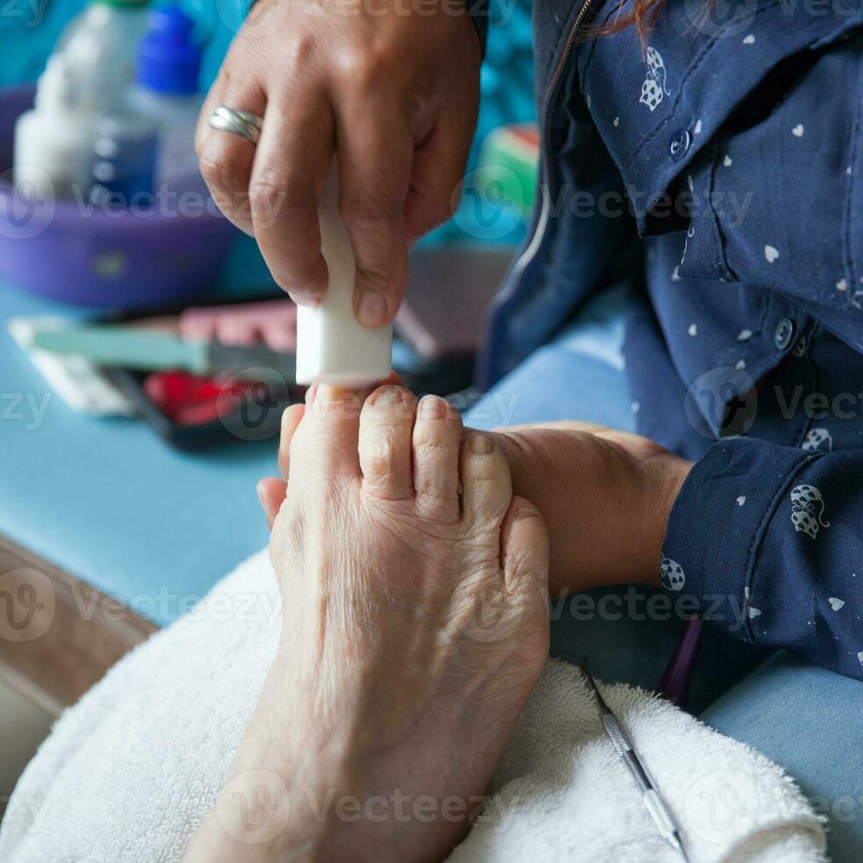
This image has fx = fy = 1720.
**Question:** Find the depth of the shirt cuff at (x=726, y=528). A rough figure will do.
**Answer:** Around 68 cm.

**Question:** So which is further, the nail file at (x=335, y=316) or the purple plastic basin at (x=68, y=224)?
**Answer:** The purple plastic basin.

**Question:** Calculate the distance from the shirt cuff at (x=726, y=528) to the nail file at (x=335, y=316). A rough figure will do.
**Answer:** Around 18 cm.

